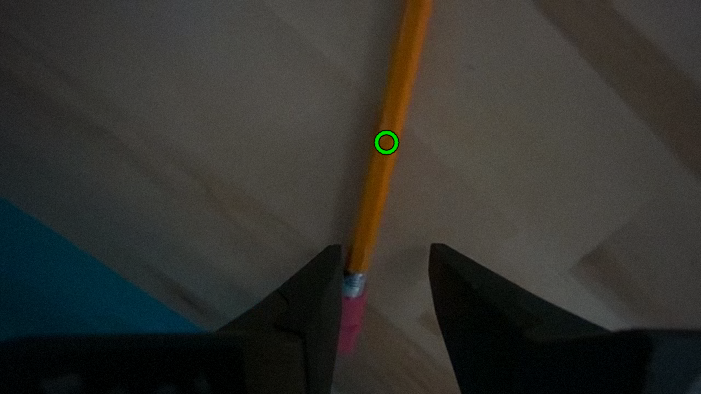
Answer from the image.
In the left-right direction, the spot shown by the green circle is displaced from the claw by two millimetres left.
